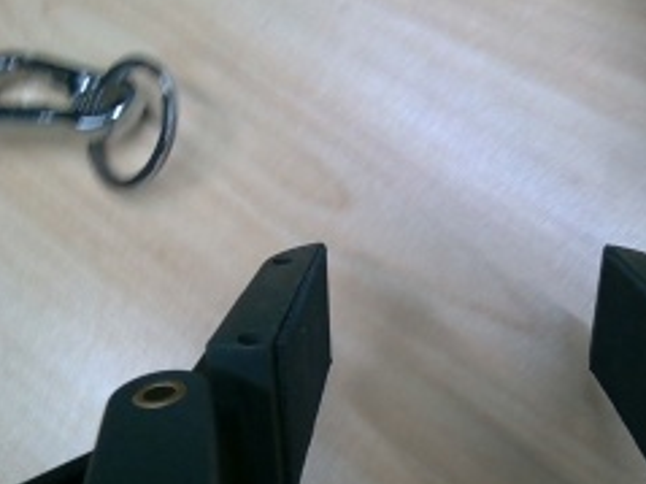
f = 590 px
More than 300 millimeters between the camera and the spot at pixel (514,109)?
no
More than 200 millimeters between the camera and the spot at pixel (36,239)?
no
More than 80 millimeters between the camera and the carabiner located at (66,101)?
yes
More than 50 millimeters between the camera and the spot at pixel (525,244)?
yes
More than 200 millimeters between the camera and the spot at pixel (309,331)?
no
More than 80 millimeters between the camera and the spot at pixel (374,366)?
yes
